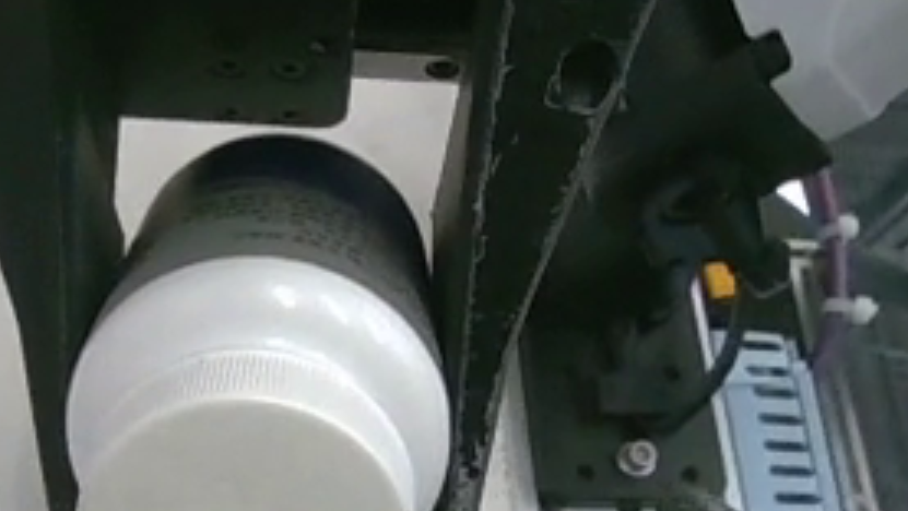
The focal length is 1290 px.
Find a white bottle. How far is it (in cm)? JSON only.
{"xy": [260, 391], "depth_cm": 14.2}
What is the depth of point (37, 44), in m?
0.157
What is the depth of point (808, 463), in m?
0.480
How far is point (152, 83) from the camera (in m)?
0.211
